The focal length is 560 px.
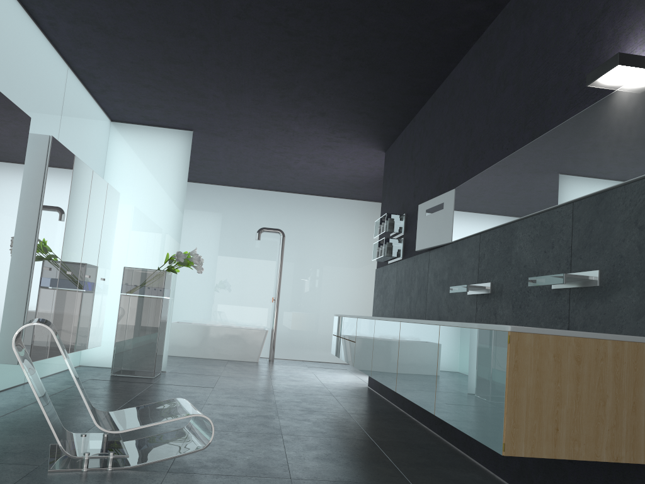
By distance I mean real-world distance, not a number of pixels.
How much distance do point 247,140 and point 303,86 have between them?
8.52ft

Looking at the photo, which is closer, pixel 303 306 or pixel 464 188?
pixel 464 188

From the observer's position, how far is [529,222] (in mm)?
3903

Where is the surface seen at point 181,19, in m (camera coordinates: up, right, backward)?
(2.28, -1.37, -5.42)

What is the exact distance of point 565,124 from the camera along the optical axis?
138 inches

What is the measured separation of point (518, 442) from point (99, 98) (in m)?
7.32

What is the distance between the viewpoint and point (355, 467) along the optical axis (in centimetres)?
398

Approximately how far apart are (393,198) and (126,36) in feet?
13.7

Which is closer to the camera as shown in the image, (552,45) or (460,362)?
(460,362)

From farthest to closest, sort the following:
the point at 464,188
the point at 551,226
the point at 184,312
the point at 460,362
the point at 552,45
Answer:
the point at 184,312
the point at 464,188
the point at 552,45
the point at 551,226
the point at 460,362

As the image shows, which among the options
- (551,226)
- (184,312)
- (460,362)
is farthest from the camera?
(184,312)

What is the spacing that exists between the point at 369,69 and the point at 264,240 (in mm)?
6977

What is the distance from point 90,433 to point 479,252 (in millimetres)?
3339

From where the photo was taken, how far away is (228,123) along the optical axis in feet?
27.5

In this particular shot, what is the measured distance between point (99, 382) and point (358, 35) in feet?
16.6

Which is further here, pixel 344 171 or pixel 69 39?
pixel 344 171

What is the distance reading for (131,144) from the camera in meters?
8.73

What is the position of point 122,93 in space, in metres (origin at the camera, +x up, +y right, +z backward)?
(2.16, -2.69, -7.53)

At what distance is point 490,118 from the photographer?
4.84 m

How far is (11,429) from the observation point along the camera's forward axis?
167 inches

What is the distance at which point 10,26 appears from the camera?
5.23 m

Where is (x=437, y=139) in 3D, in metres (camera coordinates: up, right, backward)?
(1.30, 1.30, -6.34)

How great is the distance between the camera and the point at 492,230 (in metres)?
4.52
